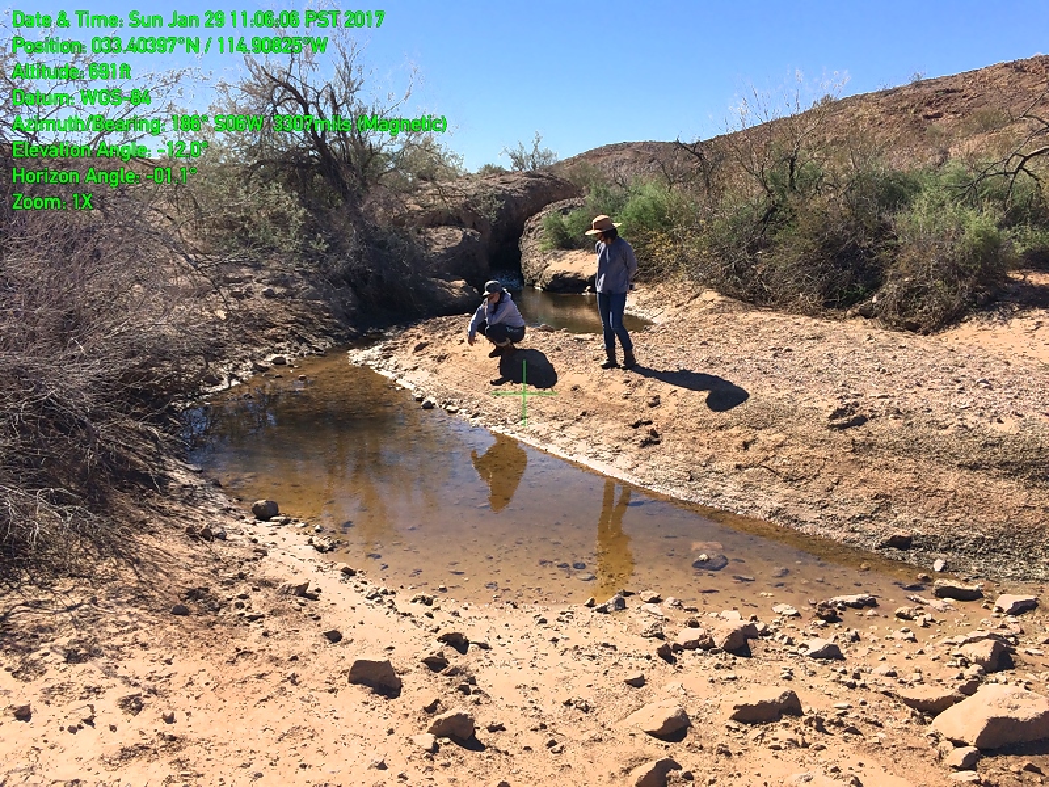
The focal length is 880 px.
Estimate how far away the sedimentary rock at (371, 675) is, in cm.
425.5
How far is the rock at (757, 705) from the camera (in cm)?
389.6
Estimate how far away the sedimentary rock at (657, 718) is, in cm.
379.9
